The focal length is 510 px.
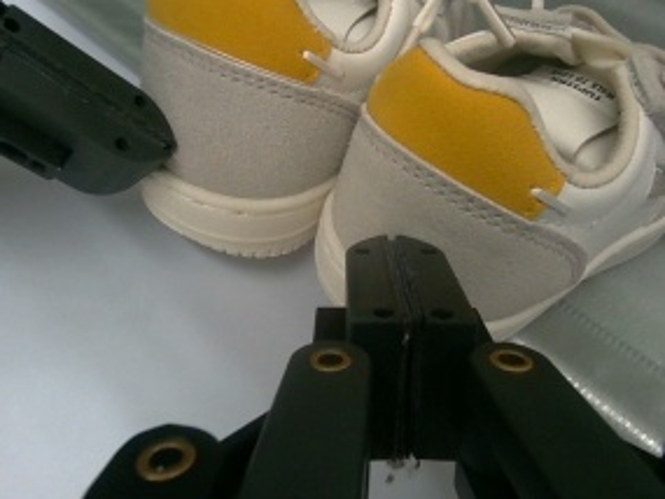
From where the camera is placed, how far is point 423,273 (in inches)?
3.55

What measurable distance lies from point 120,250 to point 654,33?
27.1cm

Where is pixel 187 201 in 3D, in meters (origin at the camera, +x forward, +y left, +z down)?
(0.139, 0.039, -0.013)

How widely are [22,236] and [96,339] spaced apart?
0.05 meters

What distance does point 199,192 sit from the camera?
0.14 m

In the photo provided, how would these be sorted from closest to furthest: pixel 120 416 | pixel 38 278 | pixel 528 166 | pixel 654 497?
pixel 654 497 < pixel 528 166 < pixel 120 416 < pixel 38 278

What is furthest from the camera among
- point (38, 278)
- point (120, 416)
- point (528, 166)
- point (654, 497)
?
point (38, 278)

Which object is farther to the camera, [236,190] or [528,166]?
[236,190]

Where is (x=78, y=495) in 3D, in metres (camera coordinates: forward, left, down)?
(0.119, 0.060, 0.058)

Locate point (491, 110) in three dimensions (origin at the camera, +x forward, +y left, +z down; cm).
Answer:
(10.1, -3.2, -2.8)

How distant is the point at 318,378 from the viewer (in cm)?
6.7

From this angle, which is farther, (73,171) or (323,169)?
(323,169)

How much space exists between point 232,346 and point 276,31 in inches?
3.28

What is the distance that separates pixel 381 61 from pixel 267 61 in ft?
0.09

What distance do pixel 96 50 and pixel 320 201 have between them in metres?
0.14

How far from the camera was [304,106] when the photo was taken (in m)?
0.12

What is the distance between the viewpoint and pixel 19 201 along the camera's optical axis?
0.549 feet

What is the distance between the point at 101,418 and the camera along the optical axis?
0.13m

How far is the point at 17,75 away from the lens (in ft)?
0.34

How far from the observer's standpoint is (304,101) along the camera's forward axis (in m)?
0.12

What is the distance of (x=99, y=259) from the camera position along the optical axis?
6.18 inches

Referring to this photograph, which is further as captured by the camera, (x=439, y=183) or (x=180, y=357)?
(x=180, y=357)
